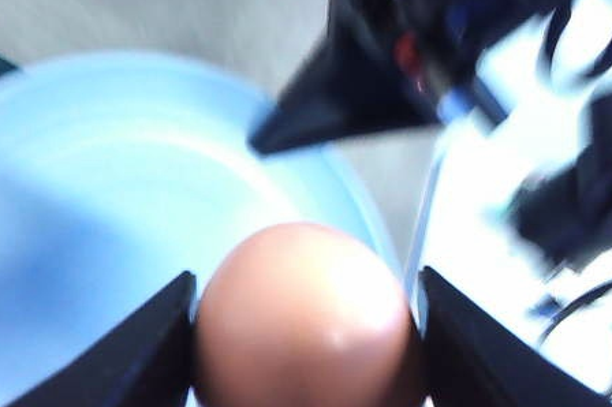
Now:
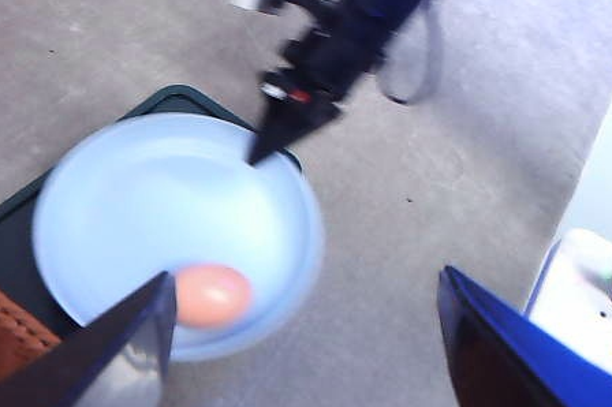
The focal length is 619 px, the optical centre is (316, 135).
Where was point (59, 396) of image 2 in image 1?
on the gripper
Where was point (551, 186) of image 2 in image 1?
hidden
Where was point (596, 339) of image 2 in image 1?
[501, 288]
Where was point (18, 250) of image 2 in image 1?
out of view
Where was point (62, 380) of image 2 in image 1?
on the gripper
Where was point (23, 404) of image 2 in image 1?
on the gripper
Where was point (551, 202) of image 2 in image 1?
hidden
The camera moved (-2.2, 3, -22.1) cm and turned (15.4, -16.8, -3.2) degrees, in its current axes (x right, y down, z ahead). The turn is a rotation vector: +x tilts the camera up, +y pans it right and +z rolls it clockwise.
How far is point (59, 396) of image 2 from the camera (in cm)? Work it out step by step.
Match in image 1: it moves with the camera, so can't triangulate
Depth by eye ~ 7.9 cm
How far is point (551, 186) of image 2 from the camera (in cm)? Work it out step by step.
Match in image 1: hidden, so can't triangulate
Depth by eye ~ 64.1 cm
